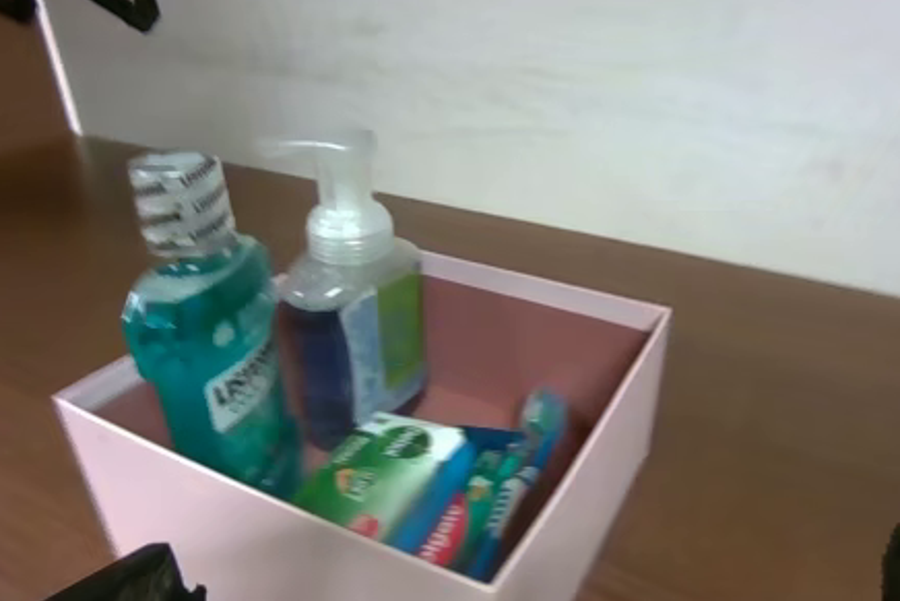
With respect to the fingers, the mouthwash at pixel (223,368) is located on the left.
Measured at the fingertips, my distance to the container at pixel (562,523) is 5.7 in.
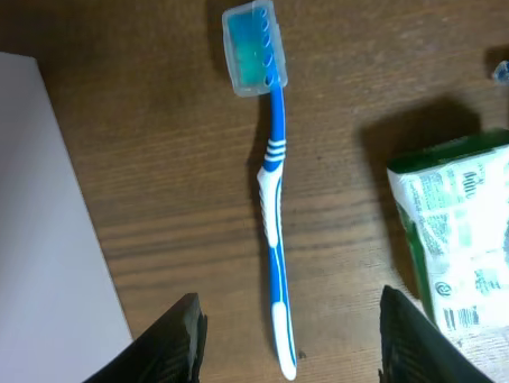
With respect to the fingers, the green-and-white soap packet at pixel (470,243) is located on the right.
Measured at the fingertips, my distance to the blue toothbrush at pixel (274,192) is 3.2 in.
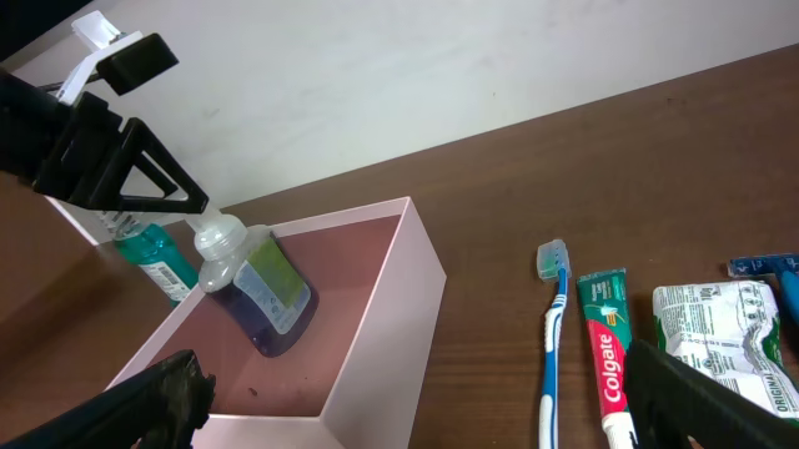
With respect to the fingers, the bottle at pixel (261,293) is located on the left.
